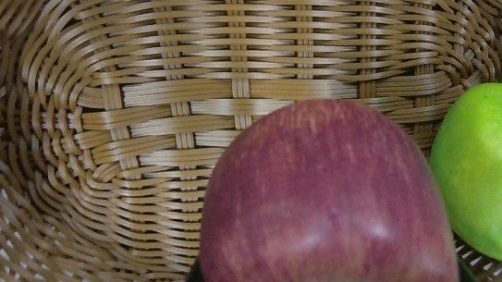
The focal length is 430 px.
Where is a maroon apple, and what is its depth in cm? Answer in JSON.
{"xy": [326, 230], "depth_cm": 9.3}
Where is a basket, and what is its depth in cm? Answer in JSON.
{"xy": [165, 14], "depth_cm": 21.3}
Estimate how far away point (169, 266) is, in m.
0.235
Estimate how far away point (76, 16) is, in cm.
20.9
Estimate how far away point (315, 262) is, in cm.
9.2
